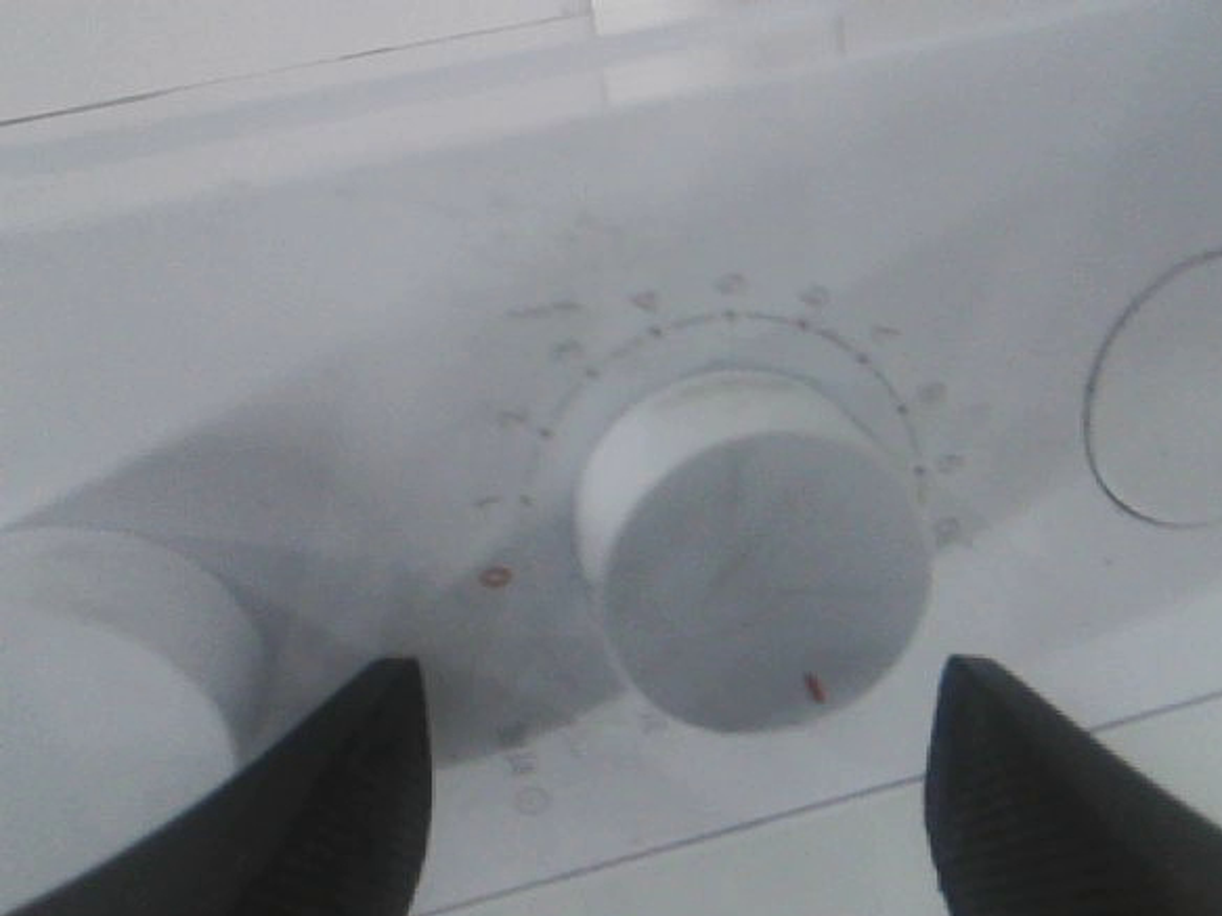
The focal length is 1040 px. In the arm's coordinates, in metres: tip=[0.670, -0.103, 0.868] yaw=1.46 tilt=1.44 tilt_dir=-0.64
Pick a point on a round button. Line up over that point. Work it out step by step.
Round button: pixel (1216, 386)
Going straight down, the gripper lands at: (761, 711)
Offset right in the image ≈ -0.023 m (measured parallel to the ground, though from here the point appears right of the landing spot)
Offset up in the image ≈ -0.001 m
Image right, in the arm's axes = (cos(yaw), sin(yaw)) = (cos(1.46), sin(1.46)) = (0.111, 0.994)
Image up, in the arm's axes = (-sin(yaw), cos(yaw)) = (-0.994, 0.111)
Move = offset right * image right + offset up * image up = -0.023 * (0.111, 0.994) + (-0.001) * (-0.994, 0.111) = (-0.002, -0.023) m
New position = tip + move = (0.670, -0.103) + (-0.002, -0.023) = (0.668, -0.126) m
Distance to move = sqrt((-0.002)^2 + (-0.023)^2) = 0.023 m
Lined up to begin with (within 0.02 m)? 0.023 >= 0.02, so no
